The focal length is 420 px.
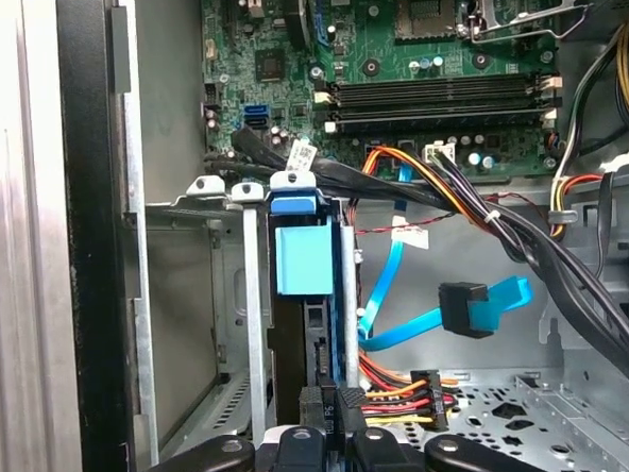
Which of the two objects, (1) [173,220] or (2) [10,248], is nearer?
(1) [173,220]

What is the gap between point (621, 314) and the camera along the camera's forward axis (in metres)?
0.200

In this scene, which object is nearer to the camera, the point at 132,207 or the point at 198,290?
the point at 132,207

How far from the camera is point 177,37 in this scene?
0.261 metres

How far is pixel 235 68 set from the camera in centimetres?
30.3

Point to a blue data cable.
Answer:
(478, 305)

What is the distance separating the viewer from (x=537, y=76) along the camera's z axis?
0.909 ft

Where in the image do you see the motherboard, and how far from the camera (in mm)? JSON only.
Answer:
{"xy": [422, 48], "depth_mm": 296}

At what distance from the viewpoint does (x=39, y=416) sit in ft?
1.104

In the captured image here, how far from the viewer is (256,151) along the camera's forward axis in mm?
246

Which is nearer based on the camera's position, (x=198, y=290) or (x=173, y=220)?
(x=173, y=220)

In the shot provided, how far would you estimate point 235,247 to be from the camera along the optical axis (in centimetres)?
32.0

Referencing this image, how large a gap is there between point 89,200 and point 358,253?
0.465 feet

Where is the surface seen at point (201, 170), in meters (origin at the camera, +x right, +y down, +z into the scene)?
(-0.078, -0.045, 0.291)

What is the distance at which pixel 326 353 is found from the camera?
169 mm

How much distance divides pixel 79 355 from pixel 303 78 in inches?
9.08

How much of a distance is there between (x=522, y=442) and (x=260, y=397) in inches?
5.95

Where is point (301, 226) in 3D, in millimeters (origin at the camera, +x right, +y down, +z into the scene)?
(-5, -3, 161)

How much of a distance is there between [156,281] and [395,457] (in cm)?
16.2
